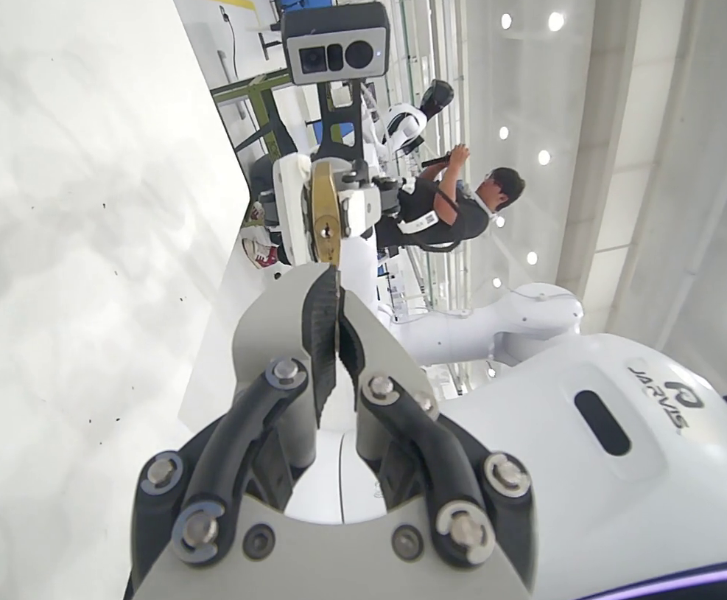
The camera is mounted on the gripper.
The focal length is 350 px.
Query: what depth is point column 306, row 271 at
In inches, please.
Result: 4.7 in
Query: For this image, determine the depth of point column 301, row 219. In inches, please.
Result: 6.7 in
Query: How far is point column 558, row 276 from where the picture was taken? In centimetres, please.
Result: 518.0 cm
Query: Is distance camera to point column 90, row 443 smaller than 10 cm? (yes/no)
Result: no
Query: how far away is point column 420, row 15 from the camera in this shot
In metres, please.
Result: 5.003 m
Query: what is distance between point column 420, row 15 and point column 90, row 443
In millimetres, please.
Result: 6486 mm
